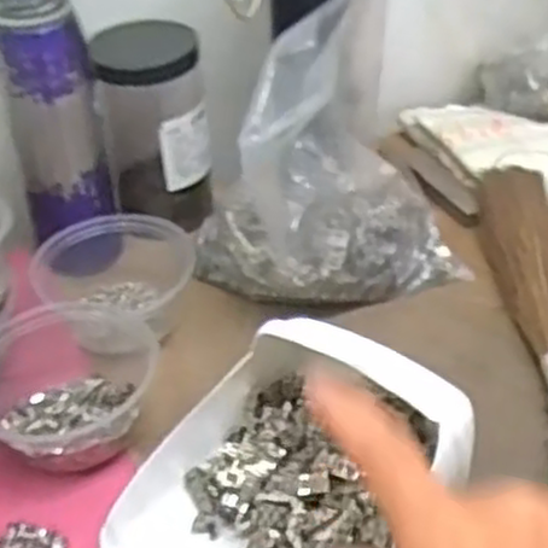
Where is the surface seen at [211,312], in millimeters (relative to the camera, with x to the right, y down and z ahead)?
(-45, 28, 666)

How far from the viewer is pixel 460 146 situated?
0.795 meters

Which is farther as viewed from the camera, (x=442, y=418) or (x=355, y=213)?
(x=355, y=213)

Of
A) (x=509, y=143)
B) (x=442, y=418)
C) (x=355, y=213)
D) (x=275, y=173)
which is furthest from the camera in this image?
(x=509, y=143)

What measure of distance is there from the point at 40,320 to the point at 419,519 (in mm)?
398

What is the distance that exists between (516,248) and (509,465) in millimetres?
181

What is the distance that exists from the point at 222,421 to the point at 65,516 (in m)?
0.105

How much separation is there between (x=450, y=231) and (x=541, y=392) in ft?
0.618

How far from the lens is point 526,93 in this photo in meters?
0.855

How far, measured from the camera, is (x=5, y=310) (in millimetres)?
591

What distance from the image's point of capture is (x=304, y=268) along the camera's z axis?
63.2cm

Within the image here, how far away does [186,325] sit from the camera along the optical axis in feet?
2.149

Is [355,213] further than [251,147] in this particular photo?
Yes

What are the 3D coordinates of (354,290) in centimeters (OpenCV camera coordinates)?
(5.8, 1.2, 65.7)

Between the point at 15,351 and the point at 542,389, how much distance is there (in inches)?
13.90

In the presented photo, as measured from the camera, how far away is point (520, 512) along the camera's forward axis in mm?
254

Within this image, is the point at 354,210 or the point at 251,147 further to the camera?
the point at 354,210

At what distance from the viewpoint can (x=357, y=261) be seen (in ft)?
2.114

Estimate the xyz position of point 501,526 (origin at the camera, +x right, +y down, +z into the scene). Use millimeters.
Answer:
(63, 70, 251)

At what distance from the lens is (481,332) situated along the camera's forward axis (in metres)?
0.640

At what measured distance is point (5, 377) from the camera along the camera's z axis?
23.91 inches

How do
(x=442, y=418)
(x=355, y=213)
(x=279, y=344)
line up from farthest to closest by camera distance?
(x=355, y=213)
(x=279, y=344)
(x=442, y=418)

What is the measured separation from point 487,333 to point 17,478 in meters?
0.328
